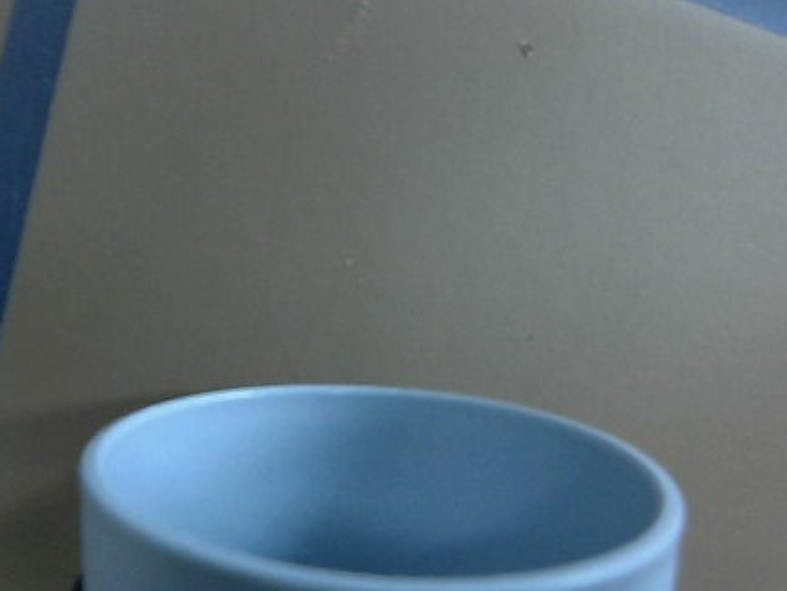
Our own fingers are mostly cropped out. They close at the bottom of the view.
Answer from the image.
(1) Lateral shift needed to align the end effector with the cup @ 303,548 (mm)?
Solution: 8 left
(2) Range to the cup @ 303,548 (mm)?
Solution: 156
